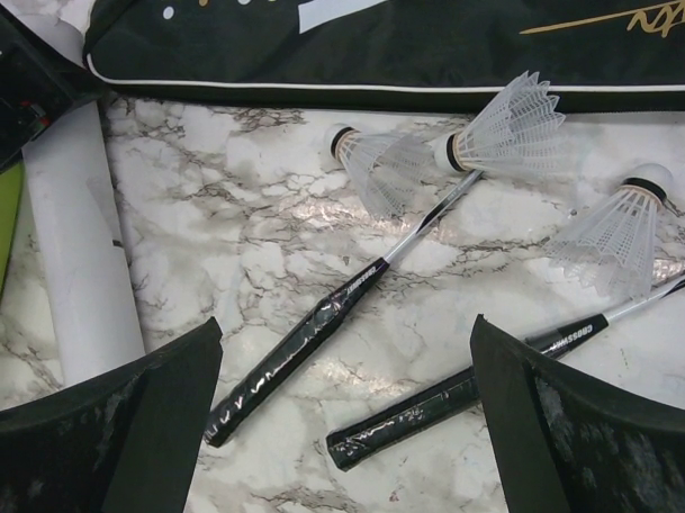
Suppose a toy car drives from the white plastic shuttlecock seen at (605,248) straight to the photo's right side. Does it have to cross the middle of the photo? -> No.
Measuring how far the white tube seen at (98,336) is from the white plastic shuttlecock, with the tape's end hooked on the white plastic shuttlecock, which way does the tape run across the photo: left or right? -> Left.
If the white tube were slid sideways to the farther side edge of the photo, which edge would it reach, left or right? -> Right.
